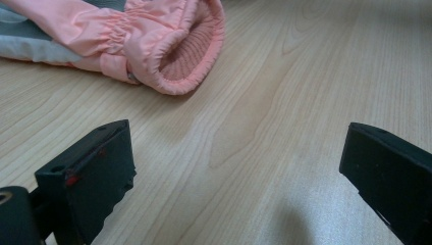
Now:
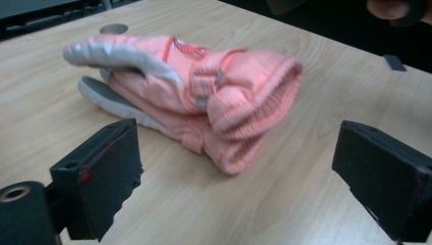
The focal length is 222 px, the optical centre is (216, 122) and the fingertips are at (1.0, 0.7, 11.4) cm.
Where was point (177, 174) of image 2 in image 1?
[107, 110]
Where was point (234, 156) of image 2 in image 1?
[174, 74]
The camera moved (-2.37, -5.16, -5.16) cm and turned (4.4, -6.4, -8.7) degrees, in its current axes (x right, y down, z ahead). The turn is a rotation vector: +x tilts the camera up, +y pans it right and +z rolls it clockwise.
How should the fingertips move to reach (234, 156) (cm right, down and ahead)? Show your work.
Match in image 1: (174, 74)
Lens distortion: small
Corrected for the turn = (174, 74) rotated by (-4.4, 6.4, 8.7) degrees = (206, 88)
Parallax in y = 88 - 156 = -68 px
Pixels from centre = 88 - 122 = -34 px
Depth = (focal length × move down - pixels from centre × move ahead) / parallax = (222 × (-5.16) - (-34) × (-5.16)) / (-68) = (-1145.52 - 175.44) / (-68) = -1320.96 / (-68) = 19.4 cm
Right of the camera = (x - centre x) × depth / focal length = (234 - 216) × 19.4 / 222 = 1.6 cm
Down from the camera = (y - centre y) × depth / focal length = (156 - 122) × 19.4 / 222 = 3.0 cm
From the fingertips = (right, down, depth) - fingertips = (1.6, 3.0, 19.4) - (1.0, 0.7, 11.4) = (0.6, 2.3, 8.0) cm
Between the fingers? no
